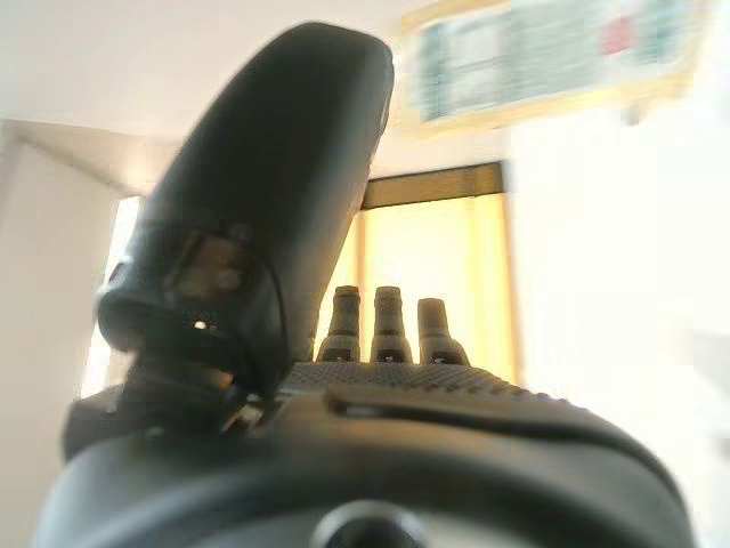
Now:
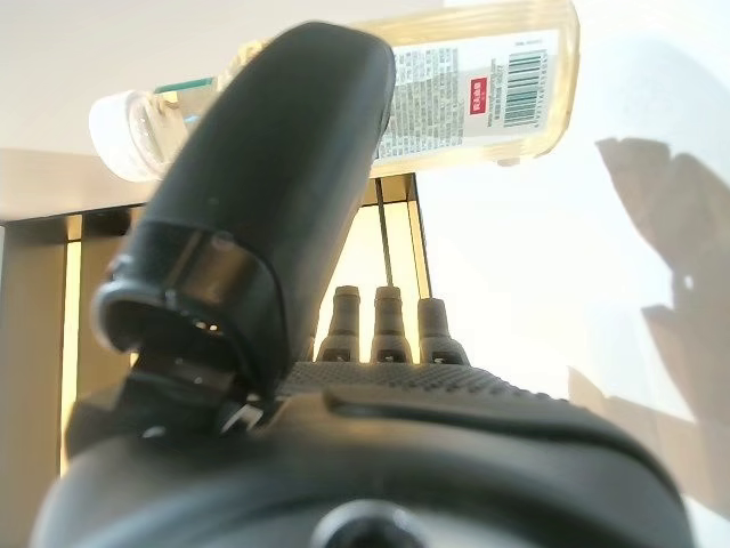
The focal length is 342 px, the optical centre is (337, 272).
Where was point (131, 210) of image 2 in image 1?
hidden
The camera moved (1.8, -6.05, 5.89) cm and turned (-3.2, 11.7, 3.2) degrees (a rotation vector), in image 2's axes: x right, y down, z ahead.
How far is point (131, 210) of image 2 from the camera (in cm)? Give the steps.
Same point in image 1: hidden, so can't triangulate
Depth: about 62.3 cm
